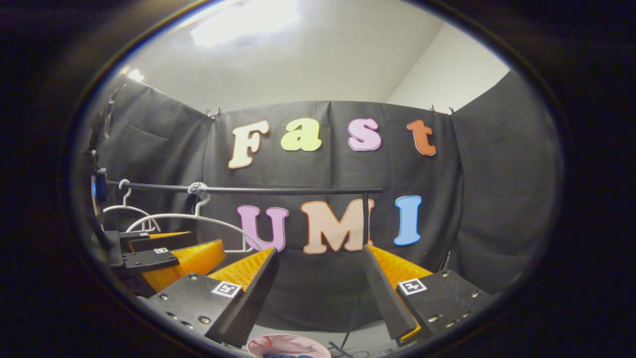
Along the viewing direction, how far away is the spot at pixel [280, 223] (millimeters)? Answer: 751 millimeters
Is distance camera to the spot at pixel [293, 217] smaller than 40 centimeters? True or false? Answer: false
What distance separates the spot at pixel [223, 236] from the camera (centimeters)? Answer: 75.9 centimeters
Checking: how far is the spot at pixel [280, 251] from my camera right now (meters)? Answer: 0.734 meters
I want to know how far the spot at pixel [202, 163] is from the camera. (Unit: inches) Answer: 34.8 inches
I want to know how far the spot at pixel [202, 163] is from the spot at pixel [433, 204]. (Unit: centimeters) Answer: 147.5 centimeters
